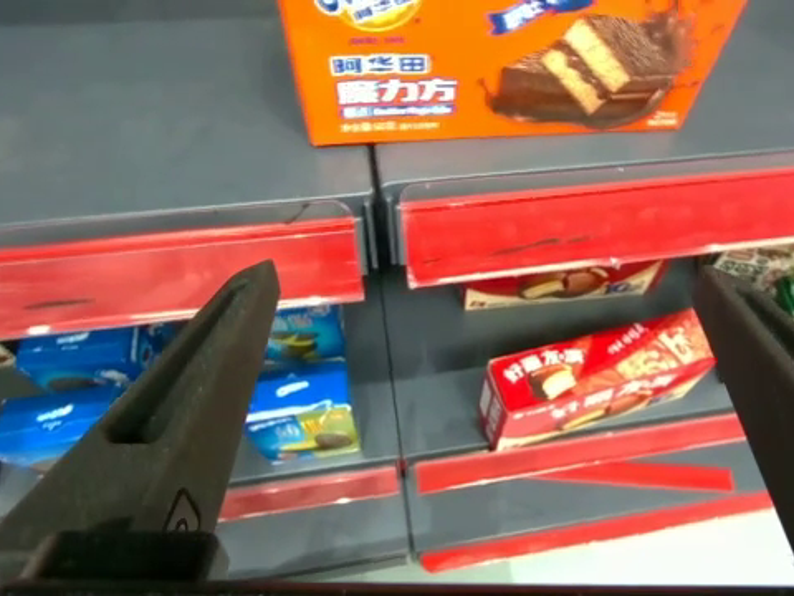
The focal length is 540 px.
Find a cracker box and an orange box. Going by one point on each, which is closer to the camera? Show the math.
Cracker box: at (576, 381), depth ~ 53.2 cm
Orange box: at (417, 68), depth ~ 23.1 cm
Depths: 23.1 < 53.2
Closer to the camera: orange box
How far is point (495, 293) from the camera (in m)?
0.671
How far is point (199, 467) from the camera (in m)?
0.084
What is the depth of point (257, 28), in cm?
30.0
